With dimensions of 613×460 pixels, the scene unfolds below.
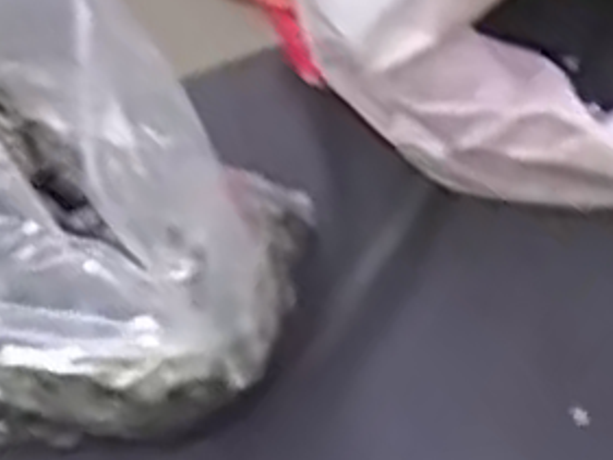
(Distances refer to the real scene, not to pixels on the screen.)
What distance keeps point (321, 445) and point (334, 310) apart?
0.332ft

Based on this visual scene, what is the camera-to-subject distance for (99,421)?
1.945 feet

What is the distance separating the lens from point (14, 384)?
2.013 feet

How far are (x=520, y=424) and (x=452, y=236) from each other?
144 millimetres

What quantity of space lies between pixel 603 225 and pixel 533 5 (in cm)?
11.2

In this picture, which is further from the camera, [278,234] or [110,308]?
[278,234]

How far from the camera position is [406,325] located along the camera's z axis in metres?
0.667

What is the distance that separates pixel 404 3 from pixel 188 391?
18.2 cm

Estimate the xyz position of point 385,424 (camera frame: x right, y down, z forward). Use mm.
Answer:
(31, 76, 603)

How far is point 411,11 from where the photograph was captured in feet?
2.072

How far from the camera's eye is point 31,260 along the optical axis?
62.4 cm

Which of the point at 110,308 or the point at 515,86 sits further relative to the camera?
the point at 515,86

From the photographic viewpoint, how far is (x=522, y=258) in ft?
2.310

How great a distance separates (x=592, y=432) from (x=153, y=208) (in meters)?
0.195

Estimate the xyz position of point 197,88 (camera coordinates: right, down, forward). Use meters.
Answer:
(-0.060, -0.079, 0.865)

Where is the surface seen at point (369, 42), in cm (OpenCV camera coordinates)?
(2.6, -7.8, 64.4)

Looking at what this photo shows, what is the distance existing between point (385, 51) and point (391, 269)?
0.113 meters

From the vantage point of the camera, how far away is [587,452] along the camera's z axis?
1.921 feet

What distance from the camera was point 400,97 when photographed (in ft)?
2.189

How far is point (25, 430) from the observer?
0.632 meters
